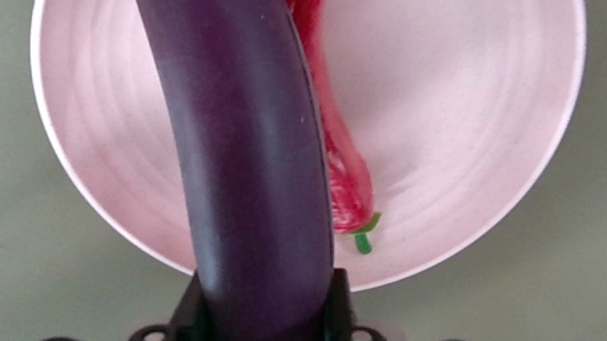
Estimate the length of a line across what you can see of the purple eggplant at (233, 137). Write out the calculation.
True span ≈ 3.3 cm
Opposite edges: (177, 149), (318, 121)
Span in pixels = √((318 - 177)² + (149 - 121)²) = 144 px
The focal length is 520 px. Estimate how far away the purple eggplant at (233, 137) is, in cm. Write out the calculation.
Distance = focal length · true span / span in pixels = 520 · 3.3 / 144 = 11.9 cm
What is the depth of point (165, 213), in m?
0.22
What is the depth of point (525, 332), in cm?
28.9
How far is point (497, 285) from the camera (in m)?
0.27
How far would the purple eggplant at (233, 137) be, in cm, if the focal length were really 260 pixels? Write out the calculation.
Distance = focal length · true span / span in pixels = 260 · 3.3 / 144 = 6.0 cm
